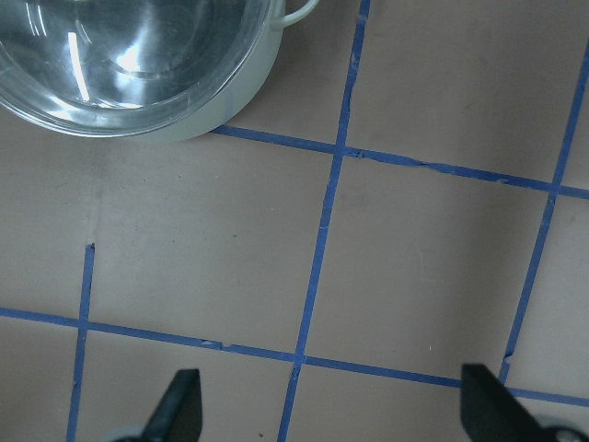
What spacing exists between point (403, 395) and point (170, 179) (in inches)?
14.00

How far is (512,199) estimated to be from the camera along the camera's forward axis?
17.92 inches

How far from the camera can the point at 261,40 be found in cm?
31.1

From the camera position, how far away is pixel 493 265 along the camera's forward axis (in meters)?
0.467

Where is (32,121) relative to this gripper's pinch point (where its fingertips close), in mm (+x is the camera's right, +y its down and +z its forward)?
(-193, -126, 133)

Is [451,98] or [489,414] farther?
[451,98]

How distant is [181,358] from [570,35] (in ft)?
1.746

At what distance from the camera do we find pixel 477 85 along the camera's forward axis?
1.428 feet

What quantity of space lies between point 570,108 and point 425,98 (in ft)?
0.495

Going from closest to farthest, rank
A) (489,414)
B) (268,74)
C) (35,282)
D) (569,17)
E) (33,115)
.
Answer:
(489,414) < (33,115) < (268,74) < (569,17) < (35,282)

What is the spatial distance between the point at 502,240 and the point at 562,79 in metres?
0.175

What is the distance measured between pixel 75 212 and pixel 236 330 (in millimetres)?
214

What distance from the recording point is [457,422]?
1.634 feet

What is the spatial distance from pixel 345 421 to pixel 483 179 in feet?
1.028

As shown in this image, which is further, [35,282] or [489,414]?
[35,282]

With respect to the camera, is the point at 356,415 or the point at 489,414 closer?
the point at 489,414

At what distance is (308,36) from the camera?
16.77 inches

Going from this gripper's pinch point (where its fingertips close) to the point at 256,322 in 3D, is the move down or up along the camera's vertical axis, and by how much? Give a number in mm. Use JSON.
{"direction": "down", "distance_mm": 55}

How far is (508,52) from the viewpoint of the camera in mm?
430

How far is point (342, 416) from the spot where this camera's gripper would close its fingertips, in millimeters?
378

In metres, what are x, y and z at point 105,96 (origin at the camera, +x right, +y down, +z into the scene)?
(-0.171, -0.112, 0.382)

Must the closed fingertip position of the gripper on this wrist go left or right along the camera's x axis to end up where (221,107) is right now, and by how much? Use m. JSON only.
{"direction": "left", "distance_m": 0.076}

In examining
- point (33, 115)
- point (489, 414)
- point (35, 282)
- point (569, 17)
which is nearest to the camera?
point (489, 414)

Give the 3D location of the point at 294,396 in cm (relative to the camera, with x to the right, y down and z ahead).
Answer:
(-0.2, 20.1, 49.1)

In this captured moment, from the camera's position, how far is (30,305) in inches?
18.49

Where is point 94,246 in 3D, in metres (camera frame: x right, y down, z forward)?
(-0.217, 0.027, 0.459)

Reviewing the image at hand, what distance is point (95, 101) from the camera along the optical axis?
376 millimetres
